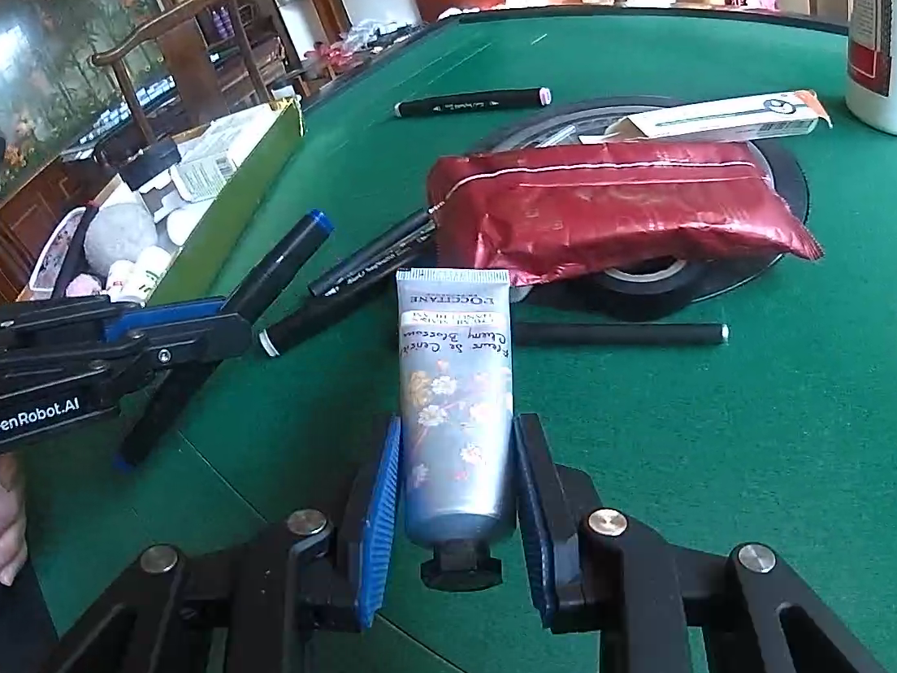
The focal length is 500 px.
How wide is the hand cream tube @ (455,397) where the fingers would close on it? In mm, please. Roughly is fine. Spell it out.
Twenty-five millimetres
